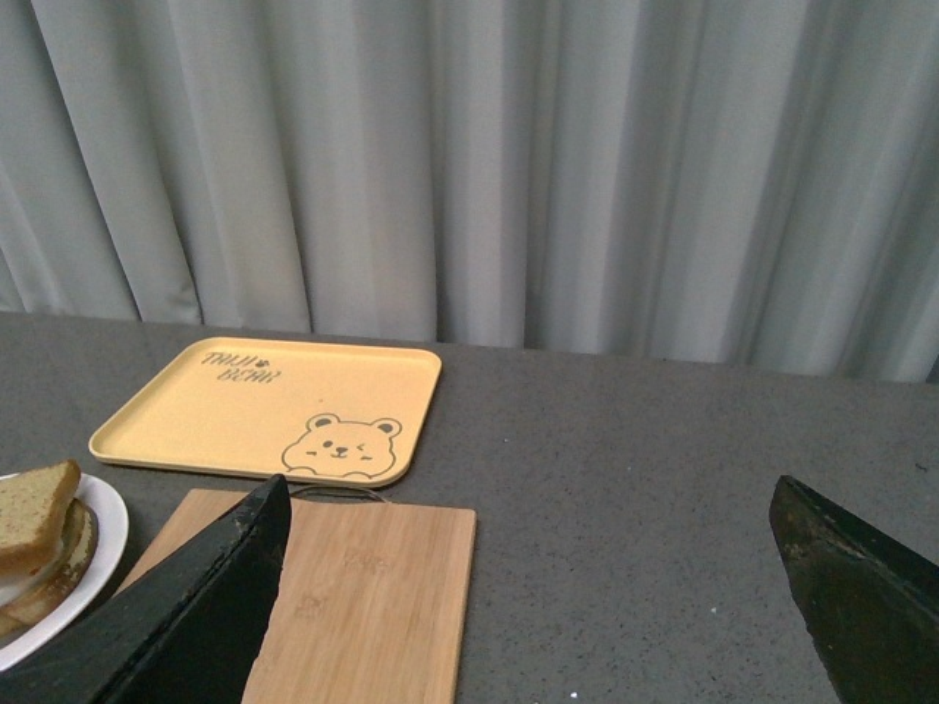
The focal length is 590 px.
Sideways adjustment for the plate seen at (109, 547) (cm)? Leave out the unit. Positive means right.
-27.1
If the hand keeps moving straight where it points, how far until the fingertips are level with the plate seen at (109, 547) (cm)? Leave out the unit.
21.9
Vertical offset of the plate seen at (109, 547) w.r.t. gripper axis, gripper frame. Measure in cm. Leave out the unit. Count up as positive.
-25.9
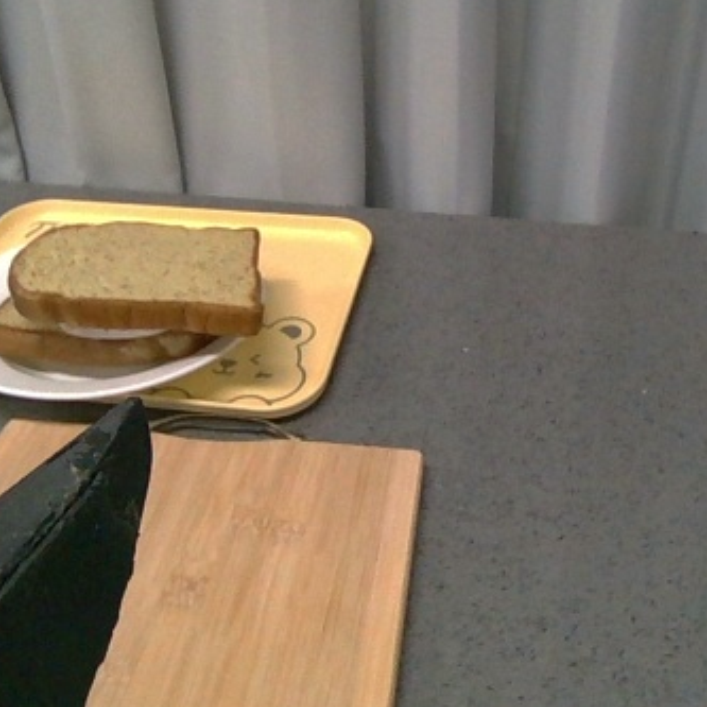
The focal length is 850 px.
Sideways adjustment for the bamboo cutting board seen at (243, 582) (cm)? Leave out the unit. Count right as positive.
-8.5
If the hand keeps moving straight where it points, how far until the fingertips are level with the bamboo cutting board (cm)? Leave out the unit.
17.5
Vertical offset of the bamboo cutting board w.r.t. gripper axis, gripper frame. Measure in cm. Leave out the unit. Count up as positive.
-26.0
